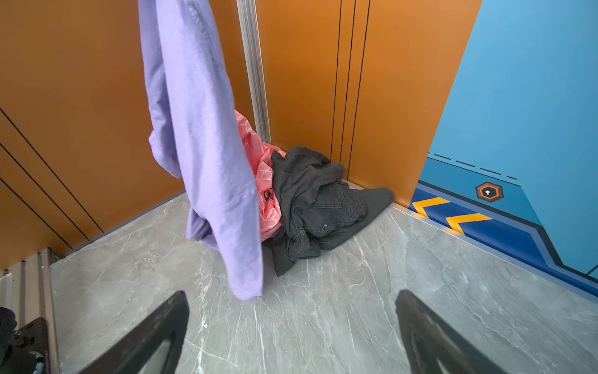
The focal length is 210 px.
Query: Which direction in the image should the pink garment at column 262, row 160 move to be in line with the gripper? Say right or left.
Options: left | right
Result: right
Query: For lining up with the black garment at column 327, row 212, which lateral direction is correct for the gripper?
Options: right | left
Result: right
